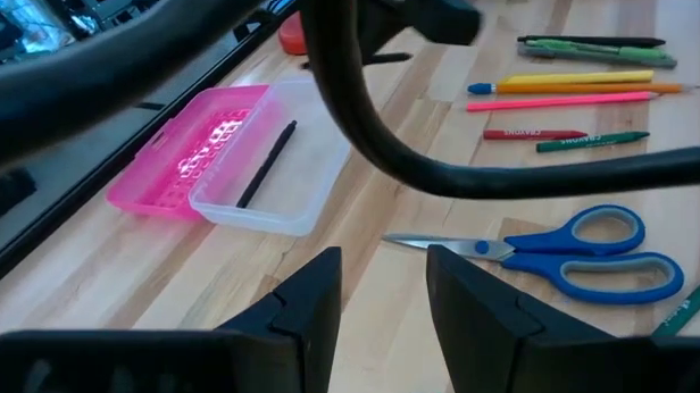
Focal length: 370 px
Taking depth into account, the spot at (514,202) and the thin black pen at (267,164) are 0.253 meters apart.
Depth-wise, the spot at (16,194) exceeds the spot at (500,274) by 1.883 meters.
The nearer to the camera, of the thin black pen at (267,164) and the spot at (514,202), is the spot at (514,202).
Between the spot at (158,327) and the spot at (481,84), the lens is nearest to the spot at (158,327).
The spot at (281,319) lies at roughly 0.064 meters from the camera.
